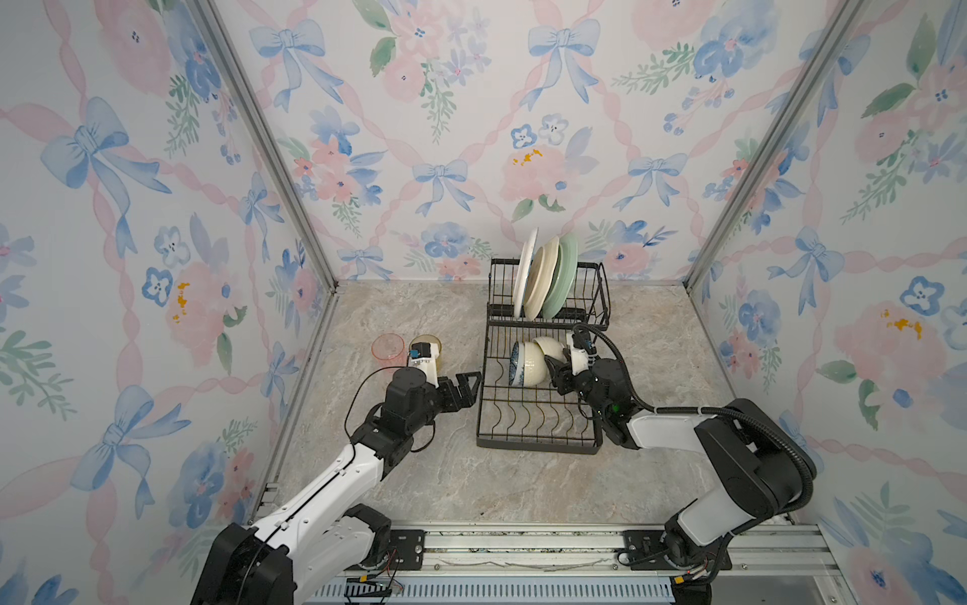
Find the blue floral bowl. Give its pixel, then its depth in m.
(516, 370), 0.906 m
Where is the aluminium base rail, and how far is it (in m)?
(775, 549), 0.773 m
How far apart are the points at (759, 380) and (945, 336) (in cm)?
41.2
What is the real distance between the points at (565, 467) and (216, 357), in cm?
76.5
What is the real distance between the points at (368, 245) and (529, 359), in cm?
62.5
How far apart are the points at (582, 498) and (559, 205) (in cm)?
74.8
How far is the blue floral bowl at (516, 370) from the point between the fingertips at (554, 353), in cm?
10.3
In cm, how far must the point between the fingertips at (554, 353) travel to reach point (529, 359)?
6.5
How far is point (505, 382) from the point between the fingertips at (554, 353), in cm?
16.1
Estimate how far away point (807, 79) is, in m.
0.79
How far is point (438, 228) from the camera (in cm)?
111.0
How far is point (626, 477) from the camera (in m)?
0.86
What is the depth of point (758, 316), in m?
0.97
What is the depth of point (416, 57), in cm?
78.8
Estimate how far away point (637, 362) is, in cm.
105.2
